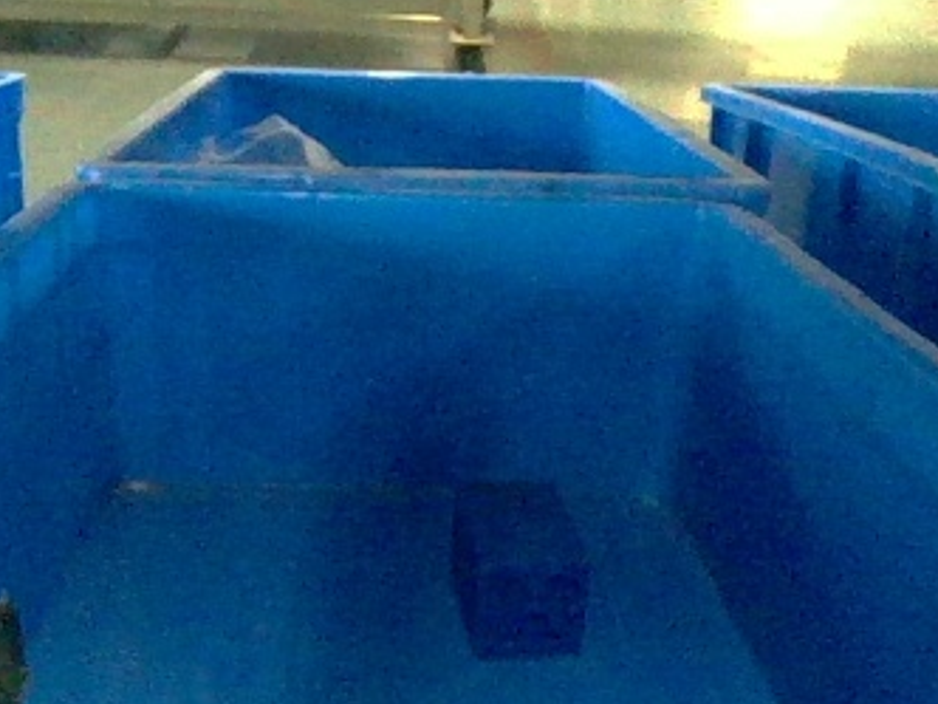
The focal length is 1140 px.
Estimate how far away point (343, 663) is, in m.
0.47
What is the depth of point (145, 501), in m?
0.58
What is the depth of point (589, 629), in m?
0.49
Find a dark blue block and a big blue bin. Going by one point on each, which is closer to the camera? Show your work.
Dark blue block: pixel (518, 547), depth ≈ 45.2 cm
Big blue bin: pixel (185, 419), depth ≈ 58.3 cm
Depths: 45.2 < 58.3
Closer to the camera: dark blue block
